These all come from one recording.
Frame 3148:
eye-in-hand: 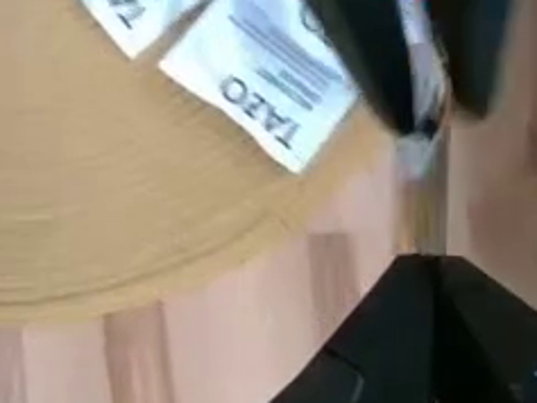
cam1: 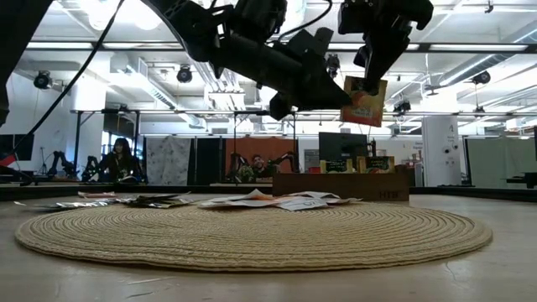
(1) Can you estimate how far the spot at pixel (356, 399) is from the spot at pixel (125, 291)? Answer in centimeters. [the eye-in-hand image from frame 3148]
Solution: 23.5 cm
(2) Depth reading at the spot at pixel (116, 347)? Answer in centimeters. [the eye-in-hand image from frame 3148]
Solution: 29.4 cm
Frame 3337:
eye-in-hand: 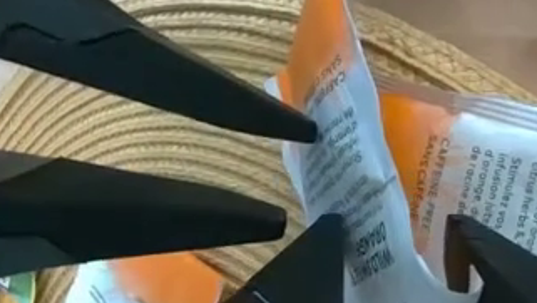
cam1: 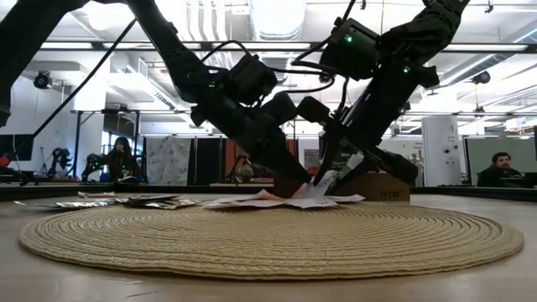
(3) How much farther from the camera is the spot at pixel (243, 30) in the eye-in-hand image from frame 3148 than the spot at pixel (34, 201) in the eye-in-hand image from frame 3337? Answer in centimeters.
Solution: 18.0 cm
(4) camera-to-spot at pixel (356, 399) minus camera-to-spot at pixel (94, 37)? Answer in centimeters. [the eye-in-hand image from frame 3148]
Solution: -22.3 cm
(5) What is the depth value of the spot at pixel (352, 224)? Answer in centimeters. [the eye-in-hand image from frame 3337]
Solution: 10.9 cm
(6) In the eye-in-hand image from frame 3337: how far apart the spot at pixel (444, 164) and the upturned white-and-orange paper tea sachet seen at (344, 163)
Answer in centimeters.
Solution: 2.2 cm
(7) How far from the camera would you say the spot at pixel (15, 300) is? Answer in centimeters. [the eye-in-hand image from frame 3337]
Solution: 23.9 cm
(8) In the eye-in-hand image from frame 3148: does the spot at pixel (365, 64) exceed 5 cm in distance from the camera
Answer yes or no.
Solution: Yes
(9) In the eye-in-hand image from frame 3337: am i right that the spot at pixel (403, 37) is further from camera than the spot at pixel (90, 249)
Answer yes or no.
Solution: Yes
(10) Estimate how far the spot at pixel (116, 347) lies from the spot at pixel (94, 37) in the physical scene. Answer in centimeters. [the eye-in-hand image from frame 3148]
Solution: 11.8 cm
